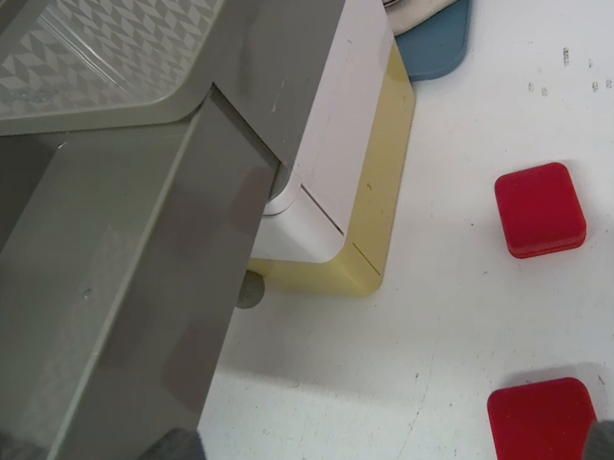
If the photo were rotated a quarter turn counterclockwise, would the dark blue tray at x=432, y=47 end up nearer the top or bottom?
Top.
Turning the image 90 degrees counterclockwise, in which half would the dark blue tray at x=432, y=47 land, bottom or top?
Top.
